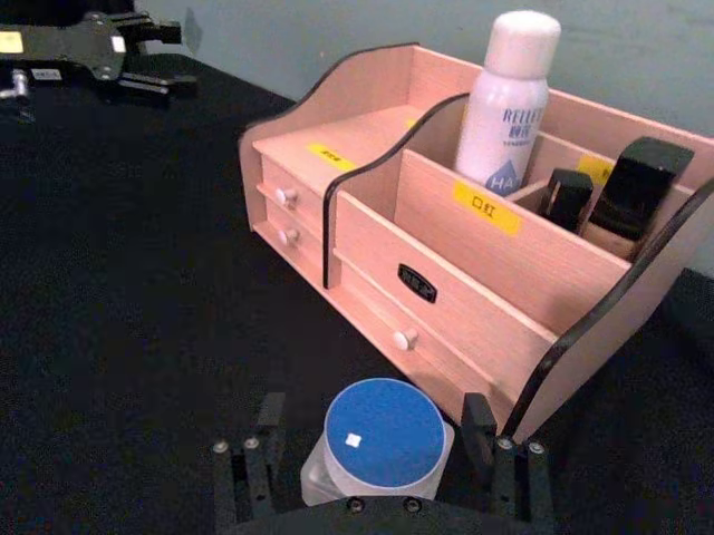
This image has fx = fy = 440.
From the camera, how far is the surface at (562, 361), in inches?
7.5 in.

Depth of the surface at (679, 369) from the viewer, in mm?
292 mm.

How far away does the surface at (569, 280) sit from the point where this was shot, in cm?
23.5 cm.

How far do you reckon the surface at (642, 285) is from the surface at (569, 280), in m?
0.033 m.

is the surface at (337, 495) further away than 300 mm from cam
No.

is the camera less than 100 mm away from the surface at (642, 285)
No.

